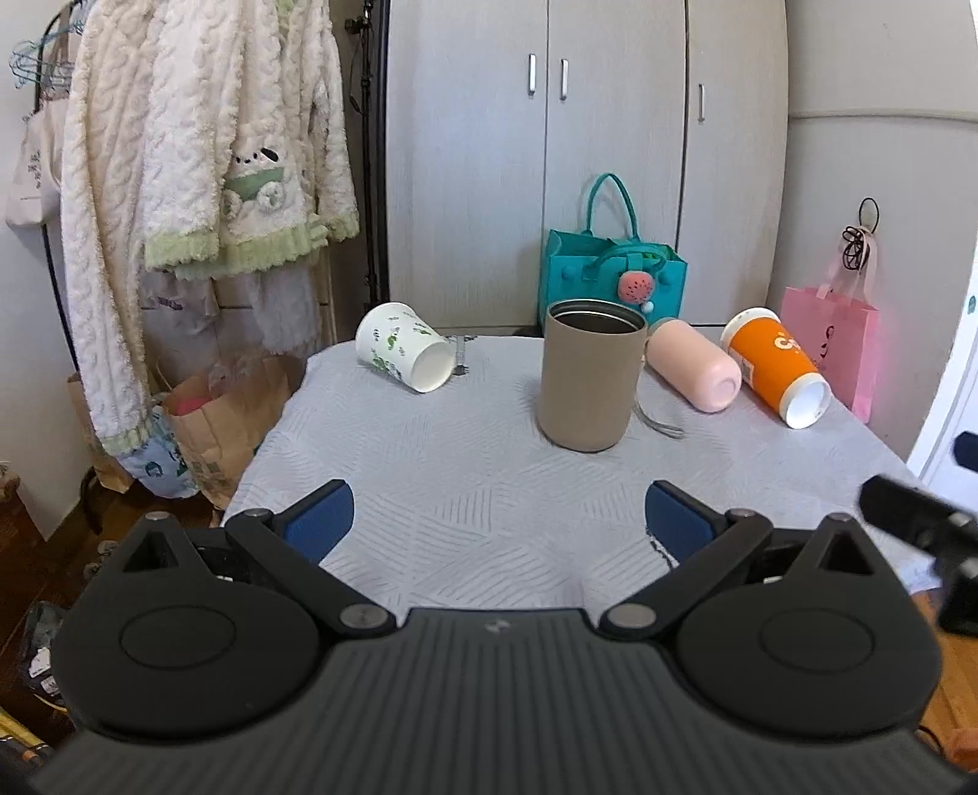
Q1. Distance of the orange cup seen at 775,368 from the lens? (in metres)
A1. 0.398 metres.

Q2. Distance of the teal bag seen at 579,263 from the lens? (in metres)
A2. 0.841 metres.

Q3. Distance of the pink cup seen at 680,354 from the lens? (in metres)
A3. 0.421 metres.

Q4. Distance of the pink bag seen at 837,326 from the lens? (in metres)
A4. 0.808 metres.

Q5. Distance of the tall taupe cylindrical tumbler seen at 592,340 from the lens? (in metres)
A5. 0.305 metres.

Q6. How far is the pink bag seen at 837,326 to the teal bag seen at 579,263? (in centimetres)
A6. 61.6 centimetres.

